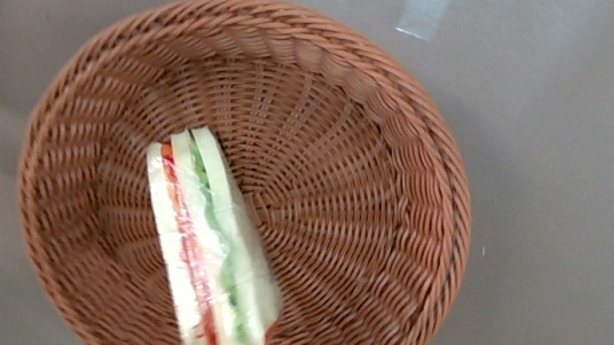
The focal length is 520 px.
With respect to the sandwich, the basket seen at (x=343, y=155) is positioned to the right in the frame.
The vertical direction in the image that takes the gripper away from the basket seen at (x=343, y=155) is down.
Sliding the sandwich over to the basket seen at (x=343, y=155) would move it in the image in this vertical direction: up.
